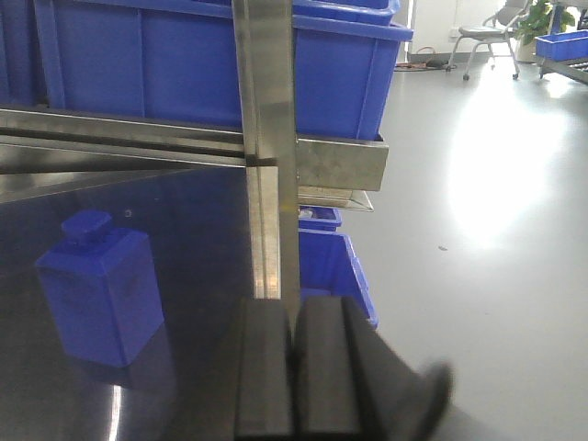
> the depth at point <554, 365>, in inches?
48.0 inches
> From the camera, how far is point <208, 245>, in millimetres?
392 millimetres
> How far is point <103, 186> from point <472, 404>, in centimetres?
103.8 centimetres
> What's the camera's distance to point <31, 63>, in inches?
24.5 inches
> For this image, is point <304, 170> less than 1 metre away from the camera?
yes
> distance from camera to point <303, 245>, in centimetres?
122.2 centimetres
